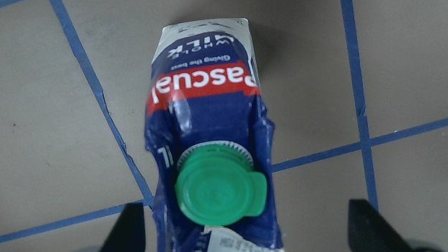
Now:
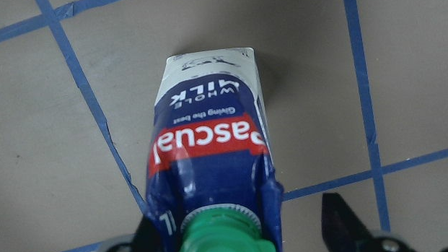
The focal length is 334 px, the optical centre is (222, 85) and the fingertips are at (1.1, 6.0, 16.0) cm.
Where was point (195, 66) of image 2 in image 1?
[191, 28]
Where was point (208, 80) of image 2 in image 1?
[204, 36]
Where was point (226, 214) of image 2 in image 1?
[220, 149]
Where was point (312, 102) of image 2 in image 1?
[304, 73]
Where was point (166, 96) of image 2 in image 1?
[163, 52]
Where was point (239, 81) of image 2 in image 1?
[234, 38]
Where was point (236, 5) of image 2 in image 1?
out of view
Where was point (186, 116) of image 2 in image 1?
[183, 63]
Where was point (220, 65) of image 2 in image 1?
[215, 26]
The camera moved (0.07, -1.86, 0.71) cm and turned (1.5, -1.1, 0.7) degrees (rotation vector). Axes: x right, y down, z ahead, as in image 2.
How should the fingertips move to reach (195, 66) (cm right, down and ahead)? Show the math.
Match in image 1: (191, 28)
Lens distortion: small
With the camera's turn undone = (191, 28) rotated by (-1.5, 1.1, -0.7) degrees = (197, 37)
Parallax in y = 37 - 66 = -29 px
Pixels from centre = 37 - 85 = -48 px
Depth = (focal length * move down - pixels from centre * move ahead) / parallax = (334 * (-1.86) - (-48) * 0.71) / (-29) = (-621.24 - (-34.08)) / (-29) = -587.16 / (-29) = 20.2 cm
Right of the camera = (x - centre x) * depth / focal length = (195 - 222) * 20.2 / 334 = -1.6 cm
Down from the camera = (y - centre y) * depth / focal length = (66 - 85) * 20.2 / 334 = -1.1 cm
From the fingertips = (right, down, depth) - fingertips = (-1.6, -1.1, 20.2) - (1.1, 6.0, 16.0) = (-2.7, -7.1, 4.2) cm
Is that point where the fingertips would close? no
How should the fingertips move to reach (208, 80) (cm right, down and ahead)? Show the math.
Match in image 1: (204, 36)
Lens distortion: small
With the camera's turn undone = (204, 36) rotated by (-1.5, 1.1, -0.7) degrees = (210, 45)
Parallax in y = 45 - 80 = -35 px
Pixels from centre = 45 - 85 = -40 px
Depth = (focal length * move down - pixels from centre * move ahead) / parallax = (334 * (-1.86) - (-40) * 0.71) / (-35) = (-621.24 - (-28.4)) / (-35) = -592.84 / (-35) = 16.9 cm
Right of the camera = (x - centre x) * depth / focal length = (208 - 222) * 16.9 / 334 = -0.7 cm
Down from the camera = (y - centre y) * depth / focal length = (80 - 85) * 16.9 / 334 = -0.3 cm
From the fingertips = (right, down, depth) - fingertips = (-0.7, -0.3, 16.9) - (1.1, 6.0, 16.0) = (-1.8, -6.3, 0.9) cm
Is that point where the fingertips would close? no
